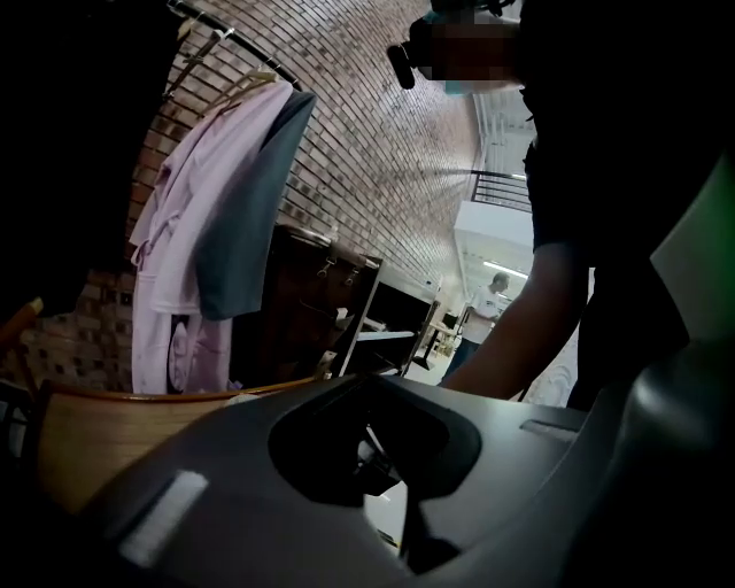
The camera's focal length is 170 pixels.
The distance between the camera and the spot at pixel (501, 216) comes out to 2.44 meters.
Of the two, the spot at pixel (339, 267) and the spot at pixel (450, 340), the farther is the spot at pixel (450, 340).
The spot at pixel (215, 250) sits 0.22 meters from the camera.
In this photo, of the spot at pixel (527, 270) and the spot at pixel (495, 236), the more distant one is the spot at pixel (527, 270).
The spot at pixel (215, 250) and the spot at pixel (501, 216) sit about 3.61 meters from each other.
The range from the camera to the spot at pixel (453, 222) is 2.78 meters.
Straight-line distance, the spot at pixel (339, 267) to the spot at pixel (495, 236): 3.15 meters.
